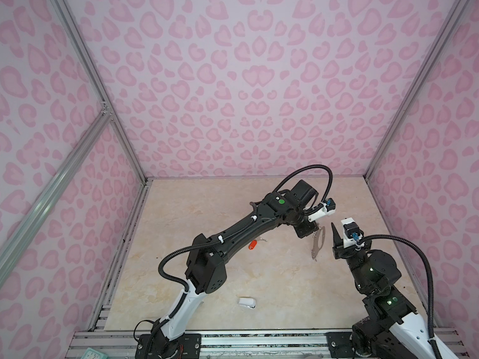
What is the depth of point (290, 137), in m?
1.084
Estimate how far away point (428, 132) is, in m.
0.869
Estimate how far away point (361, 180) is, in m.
1.221
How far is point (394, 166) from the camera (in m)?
1.059
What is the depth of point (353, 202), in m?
1.128
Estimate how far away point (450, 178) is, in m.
0.791
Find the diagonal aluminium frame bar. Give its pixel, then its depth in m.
(97, 126), 0.855 m
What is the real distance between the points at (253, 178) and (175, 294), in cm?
65.0
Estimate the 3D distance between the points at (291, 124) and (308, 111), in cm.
8.7
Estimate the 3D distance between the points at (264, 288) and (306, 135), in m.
0.683
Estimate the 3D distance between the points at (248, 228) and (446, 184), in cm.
73.3
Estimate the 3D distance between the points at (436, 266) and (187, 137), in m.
1.112
